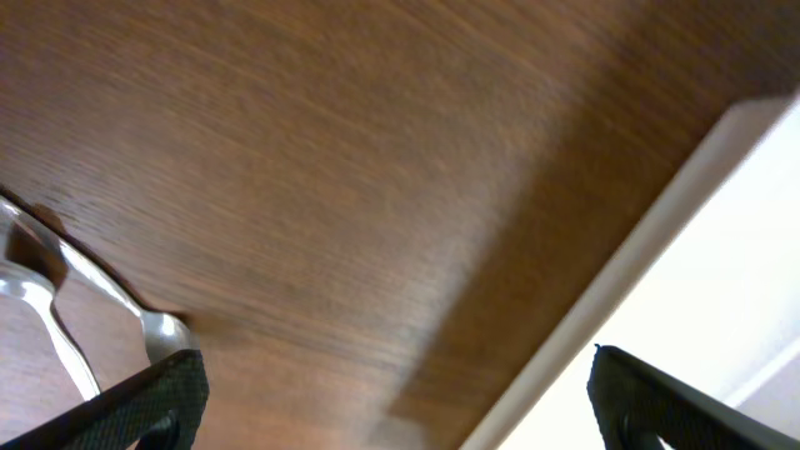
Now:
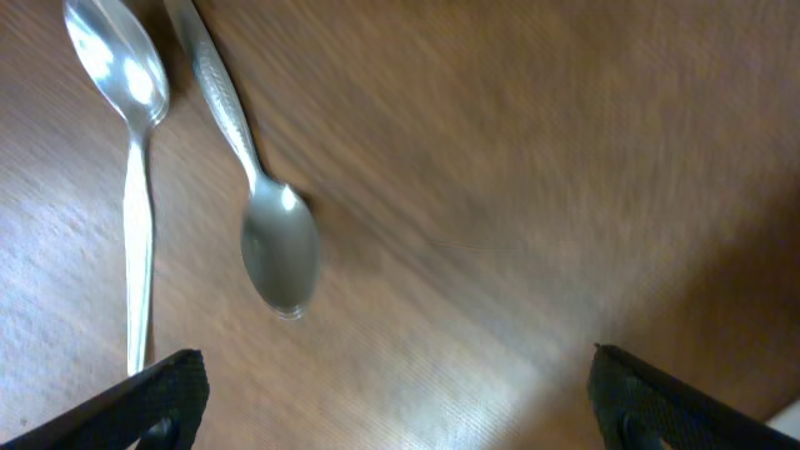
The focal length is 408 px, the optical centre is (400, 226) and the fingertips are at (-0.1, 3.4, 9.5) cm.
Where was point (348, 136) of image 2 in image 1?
[193, 274]
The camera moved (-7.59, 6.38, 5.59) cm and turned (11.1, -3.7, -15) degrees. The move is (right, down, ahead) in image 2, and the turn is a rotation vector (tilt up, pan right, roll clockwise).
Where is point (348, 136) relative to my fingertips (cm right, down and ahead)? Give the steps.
In image 1: (193, 274)
Lens distortion: small
Corrected for the turn = (193, 274) rotated by (-11.1, 3.7, 15) degrees = (204, 300)
Disparity in y = 300 - 136 = 164 px
Pixels from centre = 300 - 226 = 74 px
Depth = (focal length × move down - pixels from centre × move ahead) / disparity = (408 × 6.38 - 74 × 5.59) / 164 = (2603.04 - 413.66) / 164 = 2189.38 / 164 = 13.3 cm
Right of the camera = (x - centre x) × depth / focal length = (348 - 400) × 13.3 / 408 = -1.7 cm
Down from the camera = (y - centre y) × depth / focal length = (136 - 226) × 13.3 / 408 = -2.9 cm
From the fingertips = (right, down, depth) - fingertips = (-1.7, -2.9, 13.3) - (-0.1, 3.4, 9.5) = (-1.6, -6.3, 3.8) cm
Between the fingers? no
